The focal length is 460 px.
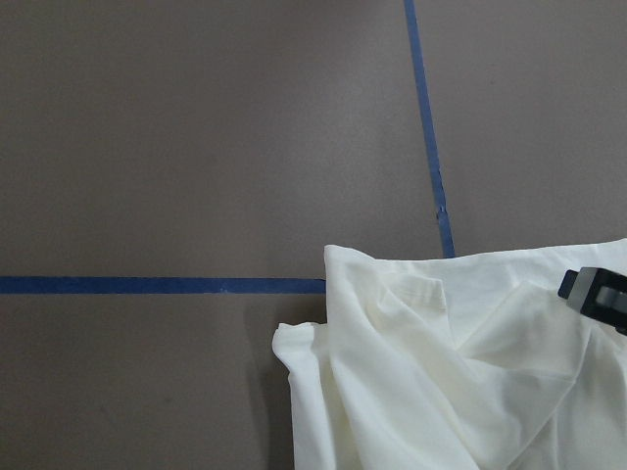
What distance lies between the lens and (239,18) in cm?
35.5

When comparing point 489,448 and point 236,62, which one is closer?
point 489,448

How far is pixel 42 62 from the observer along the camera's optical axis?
30.1cm

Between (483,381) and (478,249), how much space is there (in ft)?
0.348

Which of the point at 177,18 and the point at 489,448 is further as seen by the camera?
the point at 177,18

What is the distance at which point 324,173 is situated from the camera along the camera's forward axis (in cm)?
33.4

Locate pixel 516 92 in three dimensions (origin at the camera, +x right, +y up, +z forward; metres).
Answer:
(0.186, 0.133, 0.417)

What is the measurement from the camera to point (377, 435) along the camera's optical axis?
0.254m

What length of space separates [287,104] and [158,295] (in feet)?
0.553

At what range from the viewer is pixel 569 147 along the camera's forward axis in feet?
1.360

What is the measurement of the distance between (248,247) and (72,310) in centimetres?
10.9

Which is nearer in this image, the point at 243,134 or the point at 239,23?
the point at 243,134

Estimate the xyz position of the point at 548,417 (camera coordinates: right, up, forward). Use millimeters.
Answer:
(148, -114, 287)

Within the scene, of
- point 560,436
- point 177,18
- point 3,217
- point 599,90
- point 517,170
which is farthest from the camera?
point 599,90

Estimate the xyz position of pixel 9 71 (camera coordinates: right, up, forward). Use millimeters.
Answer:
(-197, 108, 294)

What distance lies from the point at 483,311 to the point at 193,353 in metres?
0.200

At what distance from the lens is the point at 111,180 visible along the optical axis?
0.951 feet

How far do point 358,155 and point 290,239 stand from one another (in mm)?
89

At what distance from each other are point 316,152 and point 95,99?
0.154m

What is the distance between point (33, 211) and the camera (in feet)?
0.894

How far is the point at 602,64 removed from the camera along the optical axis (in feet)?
1.525

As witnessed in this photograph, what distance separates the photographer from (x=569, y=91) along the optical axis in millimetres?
438

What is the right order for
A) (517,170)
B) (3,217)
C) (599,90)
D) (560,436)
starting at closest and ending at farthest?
(3,217)
(560,436)
(517,170)
(599,90)
